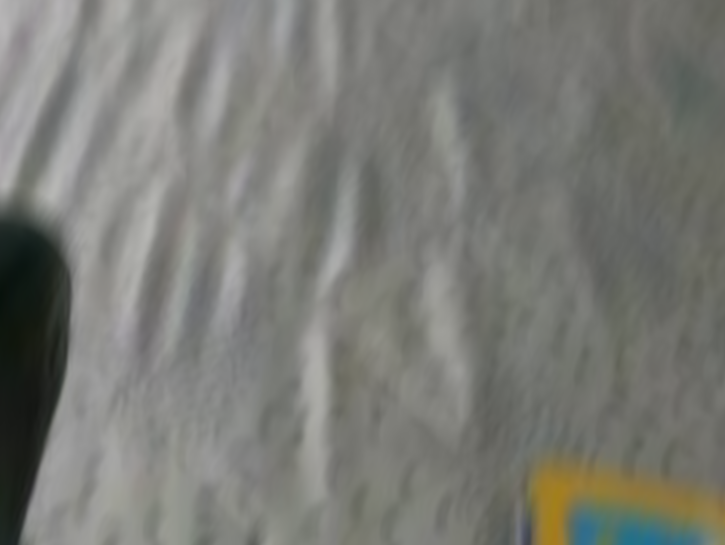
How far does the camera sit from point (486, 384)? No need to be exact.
Approximately 492 mm.

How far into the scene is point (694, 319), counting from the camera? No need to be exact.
Approximately 558 mm.

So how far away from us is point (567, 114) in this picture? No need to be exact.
Approximately 647 mm.

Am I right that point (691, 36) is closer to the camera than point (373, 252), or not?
Nope.

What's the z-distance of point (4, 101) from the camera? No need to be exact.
Approximately 533 mm.

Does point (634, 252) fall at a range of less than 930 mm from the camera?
Yep.

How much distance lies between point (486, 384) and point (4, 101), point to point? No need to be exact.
Approximately 269 mm.

